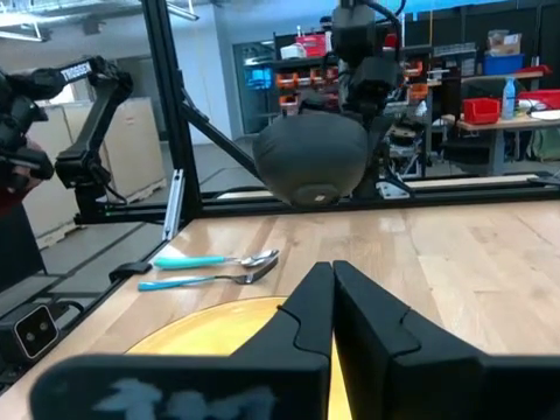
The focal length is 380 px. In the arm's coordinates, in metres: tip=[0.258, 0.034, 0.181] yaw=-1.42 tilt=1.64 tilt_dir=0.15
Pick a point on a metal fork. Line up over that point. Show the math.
Metal fork: pixel (246, 279)
Going straight down, the gripper lands: below the picture
Gap right in the picture ≈ -0.096 m
Gap up in the picture ≈ 0.368 m
Picture right, in the arm's axes = (cos(yaw), sin(yaw)) = (cos(-1.42), sin(-1.42)) = (0.150, -0.989)
Picture up, in the arm's axes = (-sin(yaw), cos(yaw)) = (0.989, 0.150)
Move = gap right · picture right + gap up · picture up = -0.096 · (0.150, -0.989) + 0.368 · (0.989, 0.150) = (0.350, 0.150) m
New position = tip + move = (0.258, 0.034) + (0.350, 0.150) = (0.608, 0.184) m
Distance to move = √(0.350² + 0.150²) = 0.381 m
Lined up before the move (within 0.02 m)? 0.381 ≥ 0.02, so no
